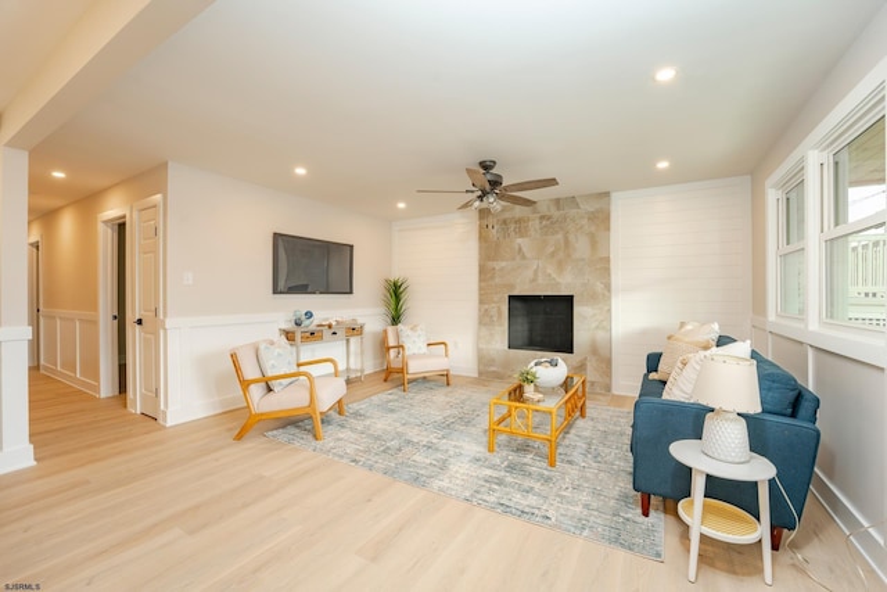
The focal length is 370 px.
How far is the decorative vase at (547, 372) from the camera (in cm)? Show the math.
Edges: (527, 367), (567, 367)
True size ≈ 35.2 cm
Apparent size = 567 − 527 = 40 px
Distance = focal length × true size ÷ apparent size = 370 × 35.2 ÷ 40 = 325.6 cm
